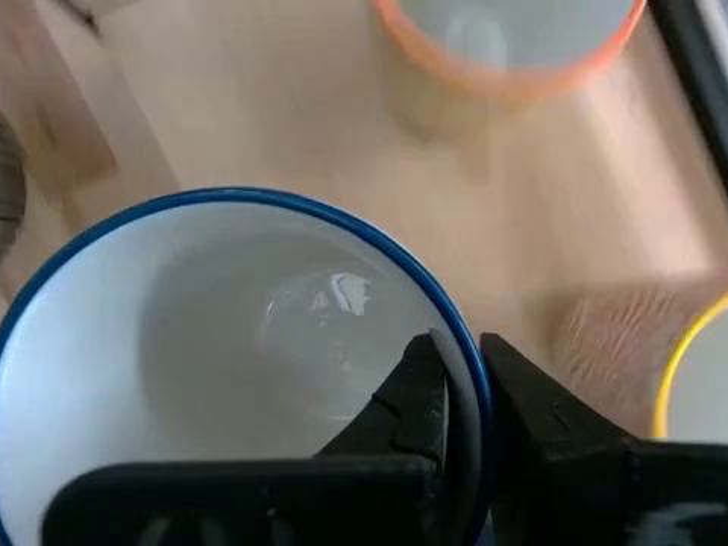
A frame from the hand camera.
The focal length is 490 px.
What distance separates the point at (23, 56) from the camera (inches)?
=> Around 11.1 inches.
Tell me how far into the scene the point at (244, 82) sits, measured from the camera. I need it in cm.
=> Around 24.0 centimeters.
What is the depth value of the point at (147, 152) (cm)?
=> Around 28.5 centimeters.
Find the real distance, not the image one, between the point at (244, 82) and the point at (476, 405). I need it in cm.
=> Around 21.0 centimeters.
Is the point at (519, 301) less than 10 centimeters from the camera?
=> Nope.
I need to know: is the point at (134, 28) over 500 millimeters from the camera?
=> Nope.
